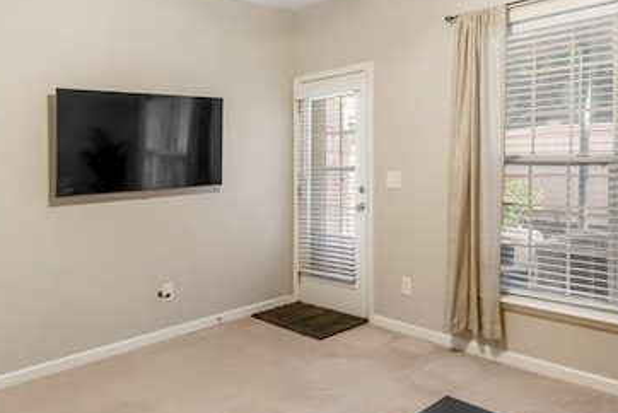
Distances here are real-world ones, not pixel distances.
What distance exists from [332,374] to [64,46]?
8.92 ft

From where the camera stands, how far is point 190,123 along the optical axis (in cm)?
393

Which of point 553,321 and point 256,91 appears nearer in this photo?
point 553,321

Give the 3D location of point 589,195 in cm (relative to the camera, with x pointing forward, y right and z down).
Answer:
(307, 164, -8)

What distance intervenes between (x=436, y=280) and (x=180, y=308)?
193cm

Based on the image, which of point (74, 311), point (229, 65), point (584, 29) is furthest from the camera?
point (229, 65)

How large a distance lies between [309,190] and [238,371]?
1.82 meters

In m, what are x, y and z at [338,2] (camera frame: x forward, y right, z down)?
(4.26, 0.25, -1.74)

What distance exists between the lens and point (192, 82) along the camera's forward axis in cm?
402

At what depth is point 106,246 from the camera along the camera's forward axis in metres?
3.66

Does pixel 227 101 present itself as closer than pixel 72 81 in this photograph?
No

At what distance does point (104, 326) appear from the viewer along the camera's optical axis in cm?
370

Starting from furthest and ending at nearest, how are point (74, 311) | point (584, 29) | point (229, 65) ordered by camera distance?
point (229, 65) > point (74, 311) > point (584, 29)

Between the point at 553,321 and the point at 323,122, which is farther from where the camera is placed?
the point at 323,122

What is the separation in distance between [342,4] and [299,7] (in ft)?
1.65

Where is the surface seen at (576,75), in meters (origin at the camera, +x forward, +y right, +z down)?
(3.04, 1.58, -0.78)

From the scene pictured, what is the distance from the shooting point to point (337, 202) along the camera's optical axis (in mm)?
4522

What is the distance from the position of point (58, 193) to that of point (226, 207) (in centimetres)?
137

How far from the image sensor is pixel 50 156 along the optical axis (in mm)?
3336

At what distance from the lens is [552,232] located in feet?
10.7

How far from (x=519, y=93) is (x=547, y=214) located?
78 centimetres

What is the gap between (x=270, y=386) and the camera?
321cm

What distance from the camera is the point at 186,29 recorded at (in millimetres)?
3941
